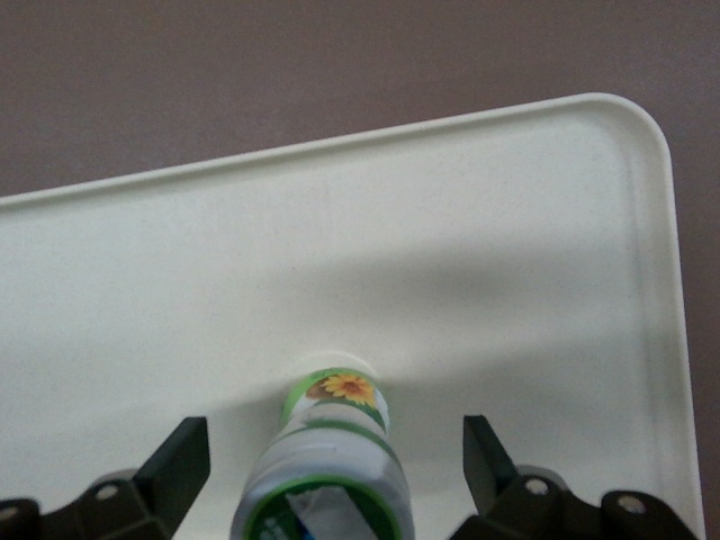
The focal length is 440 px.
What depth would a depth sensor at the camera report for point (379, 488) (inches)? Return JSON. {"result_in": 4.8}
How far is point (419, 198) from me, looking through this camera (inches)? Return JSON. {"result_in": 7.8}
I want to know how far point (419, 198) is from point (487, 437). Answer in inches. Return JSON. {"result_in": 4.4}
Need depth of point (487, 437) from the camera. Answer in inches. Return JSON. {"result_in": 4.8}
For this image, determine the depth of point (353, 18). Answer in inches. Return JSON. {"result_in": 7.5}
Any idea how far point (676, 39) is from point (411, 223) (inches)? Return JSON. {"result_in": 5.7}
distance from camera to point (676, 39) (inches)? Return JSON. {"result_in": 7.6}
